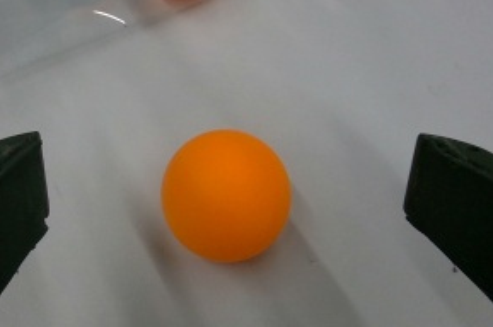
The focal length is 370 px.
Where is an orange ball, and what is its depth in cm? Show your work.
Position in the image: (226, 195)
Edges: (226, 130), (226, 263)
Size in pixels = 263 − 130 = 133 px
Actual size ≈ 3.9 cm
Distance = focal length × actual size / size in pixels = 370 × 3.9 / 133 = 10.8 cm
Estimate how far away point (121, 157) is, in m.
0.142
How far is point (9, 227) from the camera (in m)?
0.069
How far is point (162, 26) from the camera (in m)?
0.177
